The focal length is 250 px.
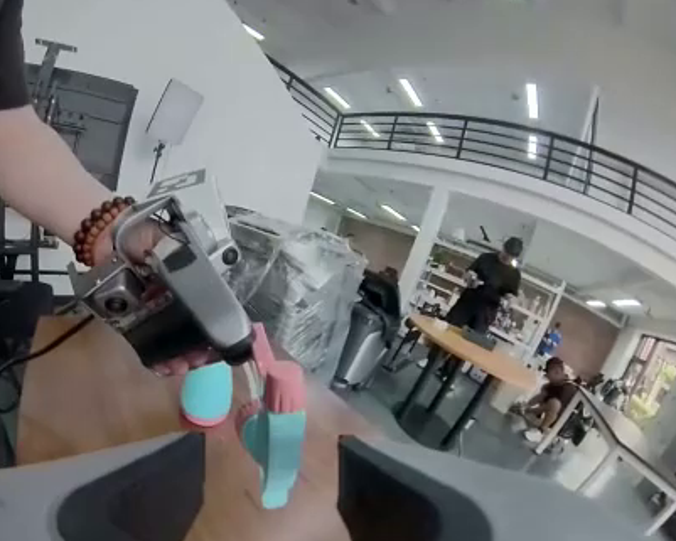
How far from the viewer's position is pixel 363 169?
4.427 meters

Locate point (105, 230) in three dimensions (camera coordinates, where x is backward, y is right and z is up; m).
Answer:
(-0.179, -0.215, 0.047)

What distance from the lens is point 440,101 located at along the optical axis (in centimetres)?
529.5

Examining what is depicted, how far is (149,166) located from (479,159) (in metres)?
4.257

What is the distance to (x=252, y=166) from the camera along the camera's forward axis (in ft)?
7.147

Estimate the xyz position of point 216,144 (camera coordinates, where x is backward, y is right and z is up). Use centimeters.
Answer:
(-181.1, -91.0, 104.9)

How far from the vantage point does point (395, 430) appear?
1.589 m

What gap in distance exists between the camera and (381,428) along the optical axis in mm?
1554

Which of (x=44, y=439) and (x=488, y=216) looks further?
(x=488, y=216)

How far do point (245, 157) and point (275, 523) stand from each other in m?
2.404

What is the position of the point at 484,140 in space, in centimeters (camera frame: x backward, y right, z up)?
(-368.5, 227.7, 196.8)

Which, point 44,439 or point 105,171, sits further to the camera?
point 105,171

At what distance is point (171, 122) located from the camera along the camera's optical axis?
128.2 cm

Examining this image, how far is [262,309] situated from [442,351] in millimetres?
1292

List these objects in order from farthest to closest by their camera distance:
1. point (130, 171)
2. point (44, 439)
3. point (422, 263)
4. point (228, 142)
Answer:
point (422, 263), point (228, 142), point (130, 171), point (44, 439)

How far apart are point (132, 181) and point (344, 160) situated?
3.846m

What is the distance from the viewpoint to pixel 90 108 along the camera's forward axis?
899mm

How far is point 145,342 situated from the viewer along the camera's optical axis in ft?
0.511

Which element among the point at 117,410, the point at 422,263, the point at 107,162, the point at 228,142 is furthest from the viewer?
the point at 422,263

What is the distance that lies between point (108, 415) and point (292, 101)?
9.442ft

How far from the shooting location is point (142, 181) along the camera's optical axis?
140.7cm

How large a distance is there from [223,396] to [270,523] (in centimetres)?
19.0

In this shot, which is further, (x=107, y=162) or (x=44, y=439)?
(x=107, y=162)
